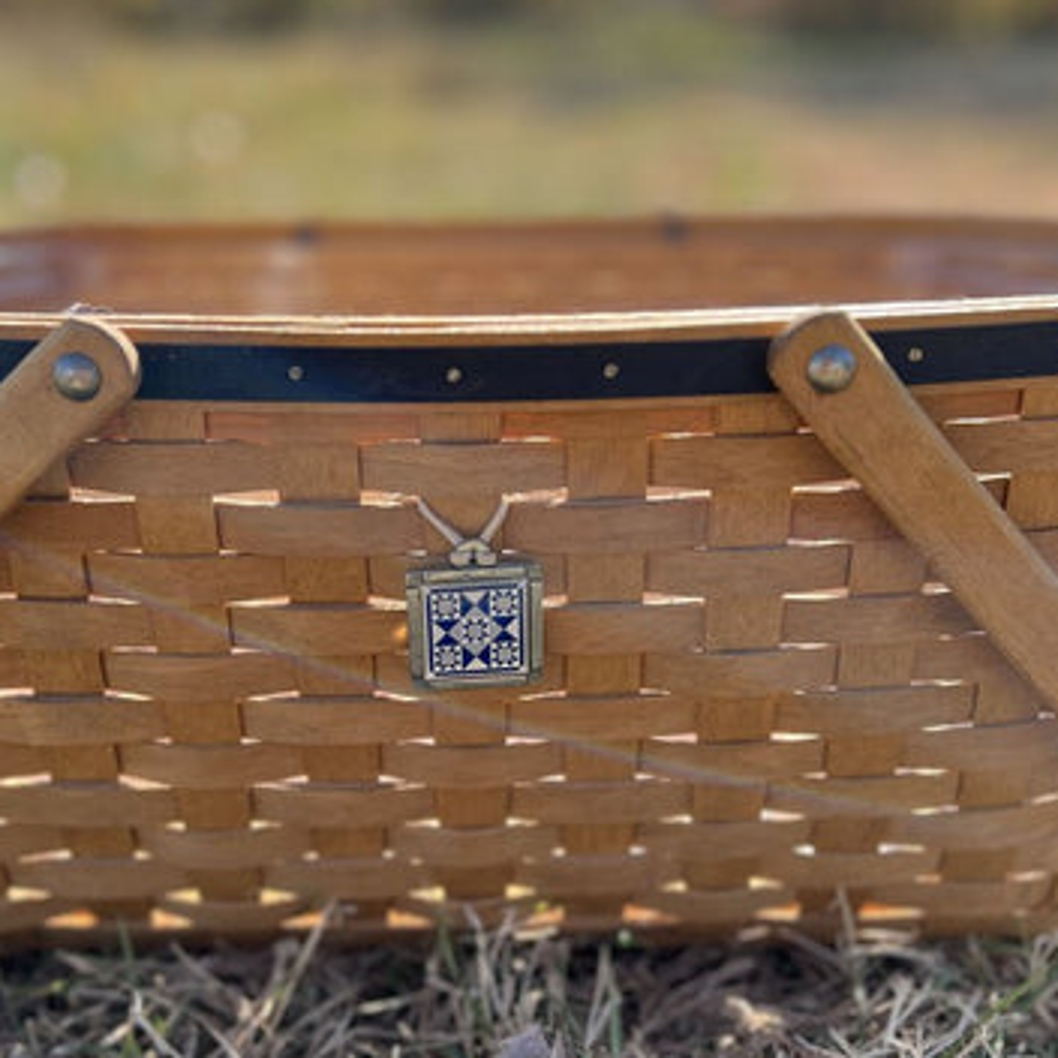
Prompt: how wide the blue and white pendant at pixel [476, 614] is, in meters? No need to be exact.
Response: 0.03 m

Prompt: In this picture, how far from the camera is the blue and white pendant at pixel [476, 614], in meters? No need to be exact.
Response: 0.37 m

